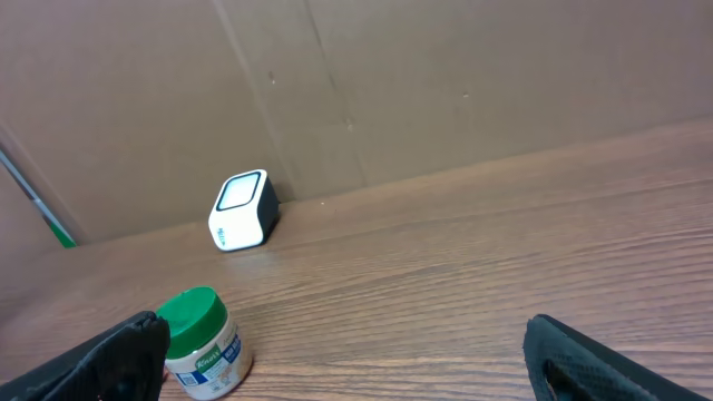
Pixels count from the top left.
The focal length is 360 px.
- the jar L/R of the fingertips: left
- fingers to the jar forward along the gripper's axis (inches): 5.9
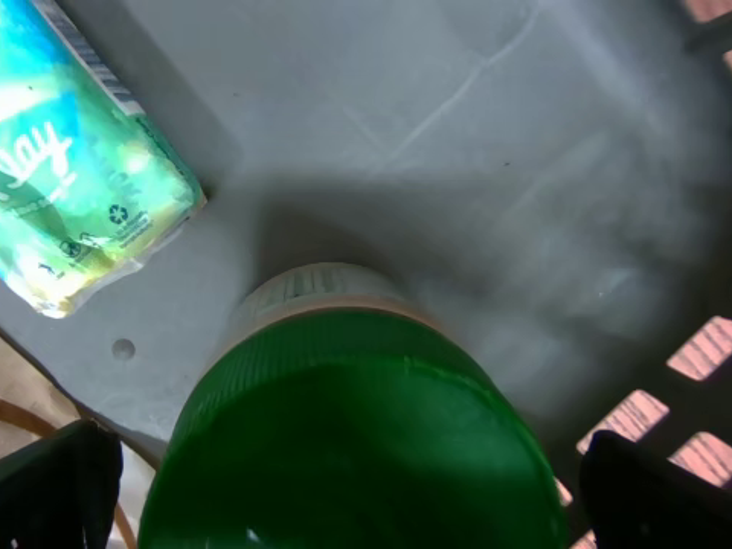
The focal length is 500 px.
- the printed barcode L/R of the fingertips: left
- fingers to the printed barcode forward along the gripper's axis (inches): 2.6
